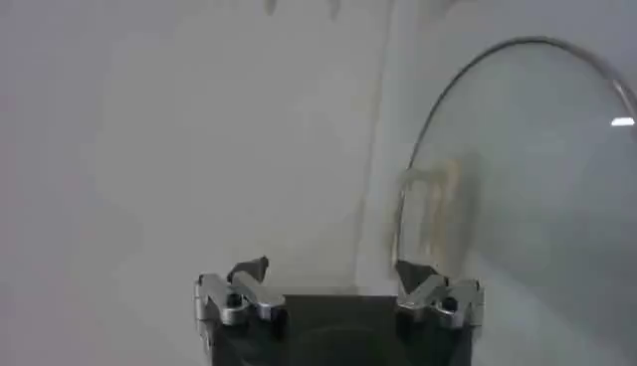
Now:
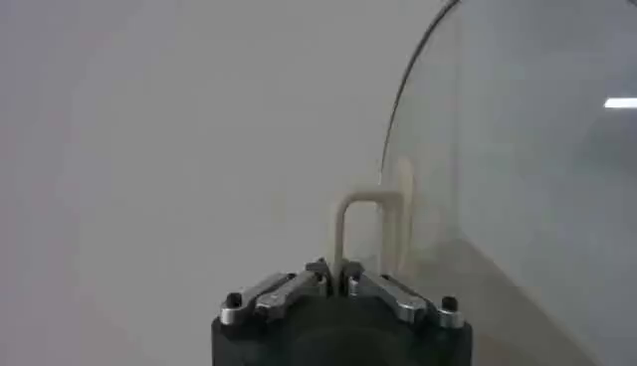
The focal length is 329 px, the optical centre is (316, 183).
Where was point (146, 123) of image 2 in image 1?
[64, 124]
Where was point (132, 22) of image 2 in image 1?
[76, 28]
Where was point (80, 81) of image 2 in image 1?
[0, 65]
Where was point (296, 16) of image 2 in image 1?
[233, 65]
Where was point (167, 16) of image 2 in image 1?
[113, 33]
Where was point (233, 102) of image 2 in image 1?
[157, 125]
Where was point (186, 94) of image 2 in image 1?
[113, 107]
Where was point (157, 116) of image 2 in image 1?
[77, 120]
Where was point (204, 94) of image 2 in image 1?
[131, 111]
